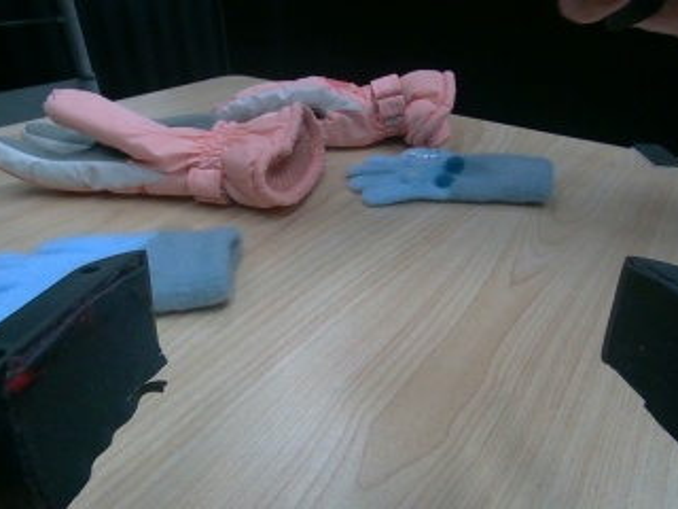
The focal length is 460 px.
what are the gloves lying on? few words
on a wood-grain tabletop
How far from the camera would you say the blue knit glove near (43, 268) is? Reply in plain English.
It's roughly 21.9 centimeters from the lens.
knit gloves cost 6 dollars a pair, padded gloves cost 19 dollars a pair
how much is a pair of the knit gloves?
A pair of the knit gloves costs 6 dollars.
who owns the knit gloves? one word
Unknown
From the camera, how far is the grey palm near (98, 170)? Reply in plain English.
I'd say 28.4 centimeters.
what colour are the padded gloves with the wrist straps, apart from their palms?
They are pink.
